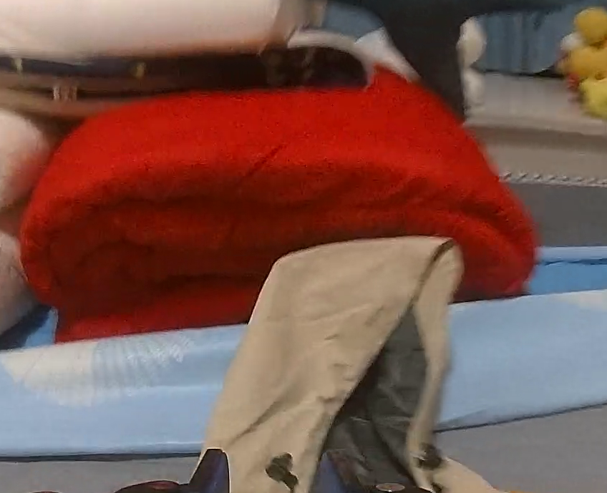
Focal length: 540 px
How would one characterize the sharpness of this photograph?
The photograph is somewhat soft and blurry, with little fine detail in the background.
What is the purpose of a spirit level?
A spirit level is used to check whether a surface is perfectly horizontal or vertical.
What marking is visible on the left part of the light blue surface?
A pale, fan-like pattern of radiating lines.
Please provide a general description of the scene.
A beige hooded garment with a dark lining stands in the foreground, in front of a light blue padded edge. Behind it lies a thick, folded red blanket with other items piled on top. Some yellow and white plush-like objects are visible in the upper right corner.
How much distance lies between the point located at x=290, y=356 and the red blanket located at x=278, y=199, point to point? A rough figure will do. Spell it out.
Fifteen centimetres.
